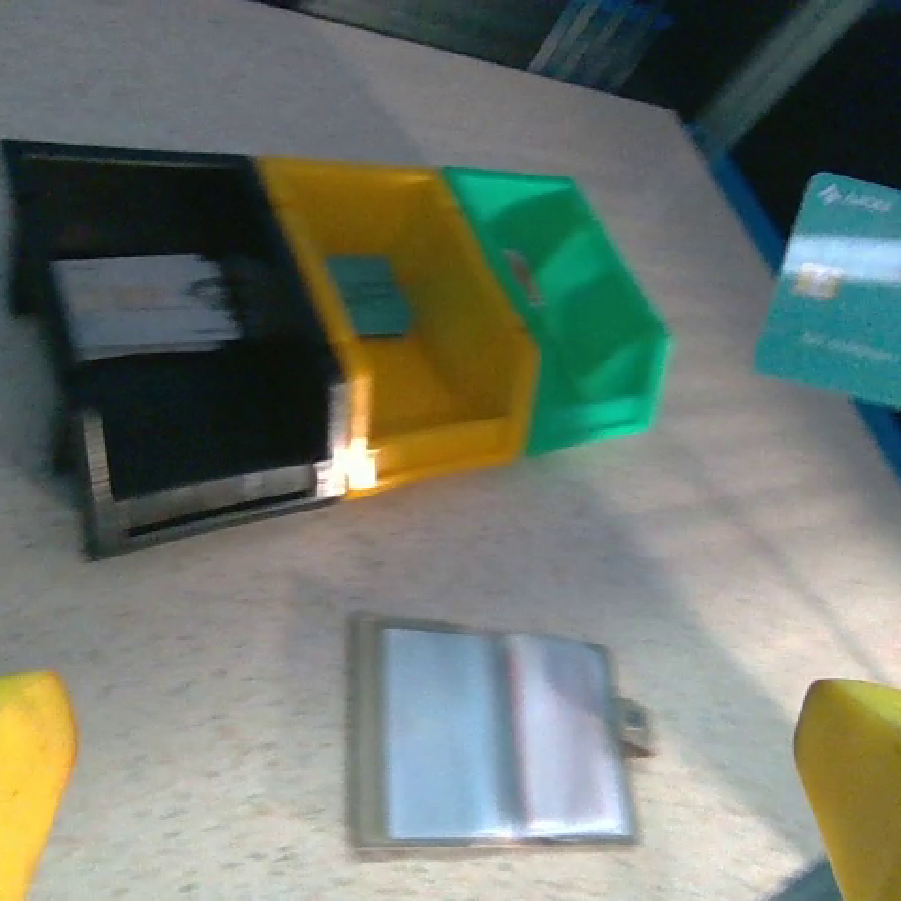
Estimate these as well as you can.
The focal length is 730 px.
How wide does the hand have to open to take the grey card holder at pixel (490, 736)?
Approx. 0.101 metres

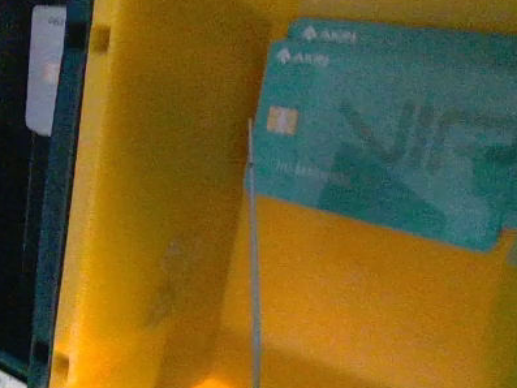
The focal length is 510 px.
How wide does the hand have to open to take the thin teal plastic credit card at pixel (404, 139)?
Approx. 0.053 metres

